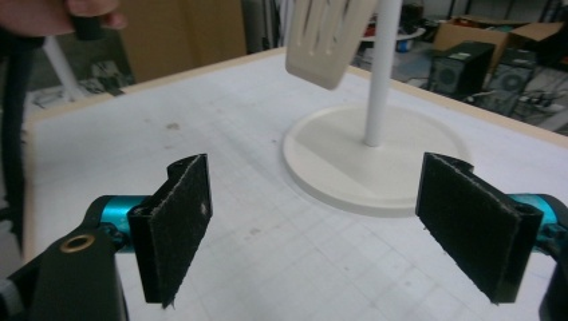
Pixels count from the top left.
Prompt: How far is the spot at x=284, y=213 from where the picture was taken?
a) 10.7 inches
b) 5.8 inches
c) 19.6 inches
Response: a

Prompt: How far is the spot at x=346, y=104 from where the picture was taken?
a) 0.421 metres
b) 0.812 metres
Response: a

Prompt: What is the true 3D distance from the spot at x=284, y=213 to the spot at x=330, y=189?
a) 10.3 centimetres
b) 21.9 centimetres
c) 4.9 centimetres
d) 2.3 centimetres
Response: c

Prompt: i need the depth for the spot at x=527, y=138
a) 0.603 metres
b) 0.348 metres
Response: b

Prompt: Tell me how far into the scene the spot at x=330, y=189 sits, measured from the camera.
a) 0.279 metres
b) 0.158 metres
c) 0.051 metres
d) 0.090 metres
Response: a

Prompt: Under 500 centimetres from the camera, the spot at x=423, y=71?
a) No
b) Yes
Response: b

